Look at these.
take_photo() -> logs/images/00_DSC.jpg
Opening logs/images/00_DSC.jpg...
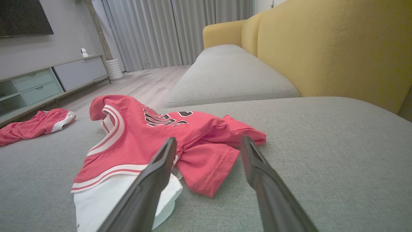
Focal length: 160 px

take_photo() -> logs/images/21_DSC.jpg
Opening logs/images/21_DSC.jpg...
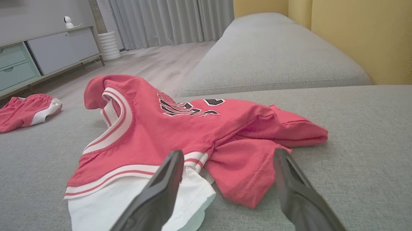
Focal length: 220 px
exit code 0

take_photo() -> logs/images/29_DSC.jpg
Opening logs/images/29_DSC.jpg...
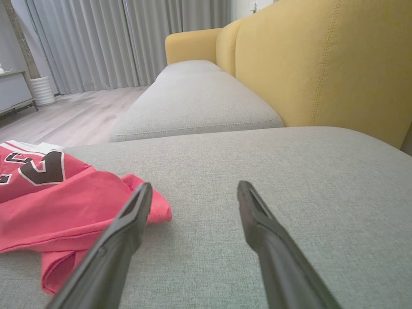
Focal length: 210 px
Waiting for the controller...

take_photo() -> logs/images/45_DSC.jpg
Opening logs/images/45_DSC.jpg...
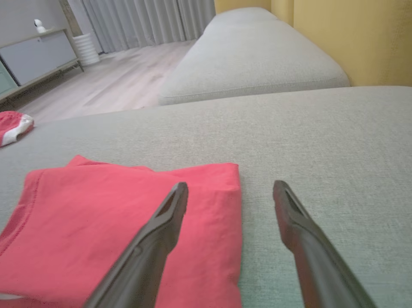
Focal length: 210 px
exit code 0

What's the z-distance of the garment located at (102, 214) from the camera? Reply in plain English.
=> The scene depth at the garment located at (102, 214) is 17.4cm.
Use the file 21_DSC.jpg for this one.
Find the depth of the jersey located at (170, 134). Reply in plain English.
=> The camera sees the jersey located at (170, 134) at a depth of 26.0cm.
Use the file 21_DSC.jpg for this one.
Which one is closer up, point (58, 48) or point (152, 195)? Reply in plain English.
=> Depth-wise, of point (58, 48) and point (152, 195), the nearer is point (152, 195).
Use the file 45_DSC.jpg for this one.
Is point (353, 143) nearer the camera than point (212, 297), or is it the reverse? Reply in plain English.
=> Out of point (353, 143) and point (212, 297), closest to the camera is point (212, 297).
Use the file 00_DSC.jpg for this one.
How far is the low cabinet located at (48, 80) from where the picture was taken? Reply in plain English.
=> Seen from the camera, the low cabinet located at (48, 80) lies at a depth of 180.2cm.
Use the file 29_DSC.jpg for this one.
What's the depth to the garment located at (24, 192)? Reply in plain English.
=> From where the picture was taken, the garment located at (24, 192) is about 21.6cm away.
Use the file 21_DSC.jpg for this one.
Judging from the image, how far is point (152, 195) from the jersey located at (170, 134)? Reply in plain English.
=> The distance separating point (152, 195) and the jersey located at (170, 134) is roughly 18.3cm.
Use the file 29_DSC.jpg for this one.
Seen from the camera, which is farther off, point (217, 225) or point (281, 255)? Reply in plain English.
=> Seen from the camera, of point (217, 225) and point (281, 255) the further one is point (217, 225).
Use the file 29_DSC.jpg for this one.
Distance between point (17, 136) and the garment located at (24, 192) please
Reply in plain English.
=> A straight line from point (17, 136) to the garment located at (24, 192) would be 215.7cm long.
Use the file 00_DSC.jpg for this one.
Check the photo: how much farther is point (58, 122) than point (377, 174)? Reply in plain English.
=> Subtracting the depth of point (377, 174) from that of point (58, 122) gives 23.1cm.
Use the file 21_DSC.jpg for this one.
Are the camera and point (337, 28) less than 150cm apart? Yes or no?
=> yes
